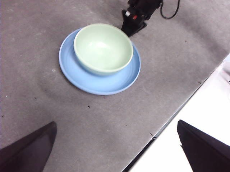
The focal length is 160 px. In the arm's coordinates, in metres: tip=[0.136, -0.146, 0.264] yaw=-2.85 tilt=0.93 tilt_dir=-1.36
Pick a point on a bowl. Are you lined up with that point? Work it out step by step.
Bowl: pixel (103, 47)
Where the gripper would land, going straight down: (105, 166)
Gap right in the image ≈ -0.019 m
Gap up in the image ≈ 0.290 m
Image right, in the arm's axes = (cos(yaw), sin(yaw)) = (cos(-2.85), sin(-2.85)) = (-0.958, -0.287)
Image up, in the arm's axes = (-sin(yaw), cos(yaw)) = (0.287, -0.958)
Move = gap right × image right + gap up × image up = -0.019 × (-0.958, -0.287) + 0.290 × (0.287, -0.958) = (0.101, -0.272) m
Goal = tip + move = (0.136, -0.146) + (0.101, -0.272) = (0.237, -0.418) m
Length of the move = √(0.101² + (-0.272)²) = 0.290 m
Lined up (within 0.02 m)? 0.290 ≥ 0.02, so no
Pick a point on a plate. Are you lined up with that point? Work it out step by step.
Plate: pixel (97, 83)
Where the gripper would land, going straight down: (105, 166)
Gap right in the image ≈ -0.027 m
Gap up in the image ≈ 0.180 m
Image right, in the arm's axes = (cos(yaw), sin(yaw)) = (cos(-2.85), sin(-2.85)) = (-0.958, -0.287)
Image up, in the arm's axes = (-sin(yaw), cos(yaw)) = (0.287, -0.958)
Move = gap right × image right + gap up × image up = -0.027 × (-0.958, -0.287) + 0.180 × (0.287, -0.958) = (0.078, -0.165) m
Goal = tip + move = (0.136, -0.146) + (0.078, -0.165) = (0.214, -0.311) m
Length of the move = √(0.078² + (-0.165)²) = 0.183 m
Lined up (within 0.02 m)? 0.183 ≥ 0.02, so no
